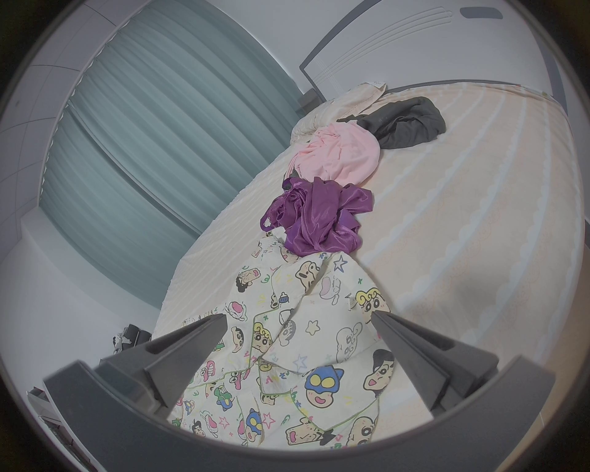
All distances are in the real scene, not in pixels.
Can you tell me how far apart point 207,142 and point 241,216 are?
1.005 metres

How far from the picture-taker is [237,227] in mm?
663

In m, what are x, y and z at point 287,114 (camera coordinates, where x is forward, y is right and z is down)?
(1.333, -0.065, -1.202)

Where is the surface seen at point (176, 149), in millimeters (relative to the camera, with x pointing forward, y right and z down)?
(1116, -1061, -781)

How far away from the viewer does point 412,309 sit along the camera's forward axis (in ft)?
0.441

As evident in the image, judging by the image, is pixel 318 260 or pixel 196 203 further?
pixel 196 203

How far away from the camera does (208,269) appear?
0.611 metres

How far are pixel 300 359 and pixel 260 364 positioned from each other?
0.067m

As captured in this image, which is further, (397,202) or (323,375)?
(397,202)

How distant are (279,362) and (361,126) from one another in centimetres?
51.4

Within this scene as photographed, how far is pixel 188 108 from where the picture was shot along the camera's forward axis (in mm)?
979

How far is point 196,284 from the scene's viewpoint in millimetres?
613

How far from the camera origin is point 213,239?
839 millimetres

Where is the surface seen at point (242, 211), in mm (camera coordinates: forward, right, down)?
(793, -264, -129)

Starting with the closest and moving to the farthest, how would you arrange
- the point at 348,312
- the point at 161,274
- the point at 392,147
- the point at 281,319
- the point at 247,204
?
the point at 348,312, the point at 281,319, the point at 392,147, the point at 247,204, the point at 161,274

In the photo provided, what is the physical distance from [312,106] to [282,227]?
4.488 ft

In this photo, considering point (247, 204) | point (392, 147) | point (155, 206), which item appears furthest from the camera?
point (155, 206)

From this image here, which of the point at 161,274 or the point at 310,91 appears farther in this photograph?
the point at 161,274

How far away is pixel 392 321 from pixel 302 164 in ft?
1.315

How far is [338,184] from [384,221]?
0.117 m

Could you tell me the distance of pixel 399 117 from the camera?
274 millimetres

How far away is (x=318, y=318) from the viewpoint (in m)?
0.198

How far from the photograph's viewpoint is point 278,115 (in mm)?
1308
